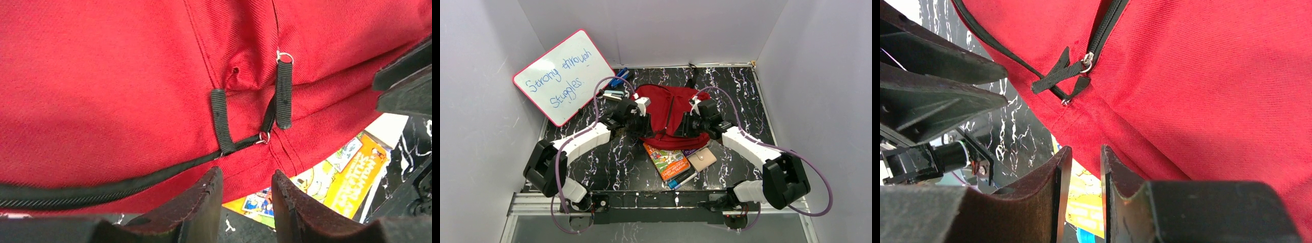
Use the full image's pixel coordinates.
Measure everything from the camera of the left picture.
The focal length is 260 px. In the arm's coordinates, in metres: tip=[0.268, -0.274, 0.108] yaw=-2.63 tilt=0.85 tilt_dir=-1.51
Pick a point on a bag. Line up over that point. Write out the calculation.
Bag: pixel (120, 80)
Where the gripper would land: (221, 160)
Offset right in the image ≈ -0.062 m
Offset up in the image ≈ 0.052 m
Image right, in the arm's axes = (cos(yaw), sin(yaw)) = (cos(-2.63), sin(-2.63)) = (-0.872, -0.490)
Image up, in the arm's axes = (-sin(yaw), cos(yaw)) = (0.490, -0.872)
Move = offset right × image right + offset up × image up = -0.062 × (-0.872, -0.490) + 0.052 × (0.490, -0.872) = (0.080, -0.015) m
Target = tip + move = (0.268, -0.274) + (0.080, -0.015) = (0.348, -0.289) m
Distance to move = √(0.080² + (-0.015)²) = 0.081 m
Lined up already (within 0.02 m)? 0.081 ≥ 0.02, so no
